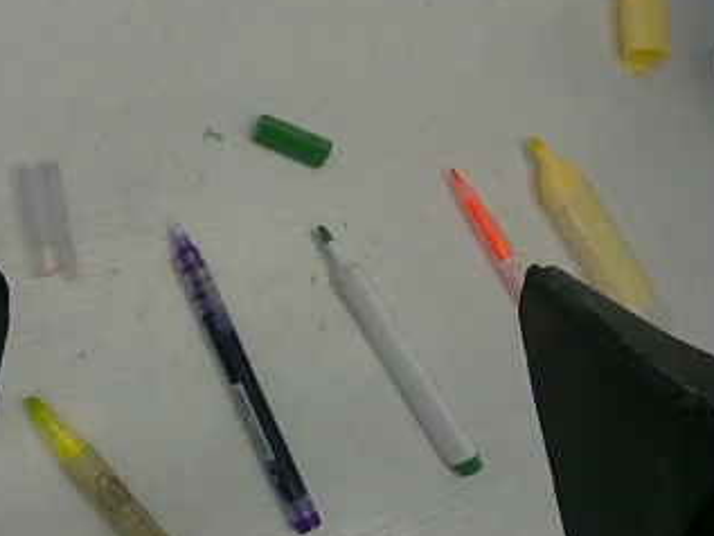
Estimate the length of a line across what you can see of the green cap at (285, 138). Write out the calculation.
Real size ≈ 3.2 cm
Opposite edges: (255, 125), (327, 156)
Size in pixels = √((327 − 255)² + (156 − 125)²) = 78 px
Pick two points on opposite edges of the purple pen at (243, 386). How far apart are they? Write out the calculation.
Real size ≈ 12.1 cm
Opposite edges: (171, 224), (308, 530)
Size in pixels = √((308 − 171)² + (530 − 224)²) = 335 px
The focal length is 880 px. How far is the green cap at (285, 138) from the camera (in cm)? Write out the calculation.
Distance from the camera = focal length × real size ÷ size in pixels = 880 × 3.2 ÷ 78 = 36.1 cm
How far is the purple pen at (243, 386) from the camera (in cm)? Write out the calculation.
Distance from the camera = focal length × real size ÷ size in pixels = 880 × 12.1 ÷ 335 = 31.8 cm
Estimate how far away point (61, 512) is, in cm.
29.0
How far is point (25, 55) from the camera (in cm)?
33.1
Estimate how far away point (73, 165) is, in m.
0.326
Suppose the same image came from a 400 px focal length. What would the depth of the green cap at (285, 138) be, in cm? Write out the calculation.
Distance from the camera = focal length × real size ÷ size in pixels = 400 × 3.2 ÷ 78 = 16.4 cm
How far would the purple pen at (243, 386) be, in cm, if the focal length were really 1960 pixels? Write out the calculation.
Distance from the camera = focal length × real size ÷ size in pixels = 1960 × 12.1 ÷ 335 = 70.8 cm
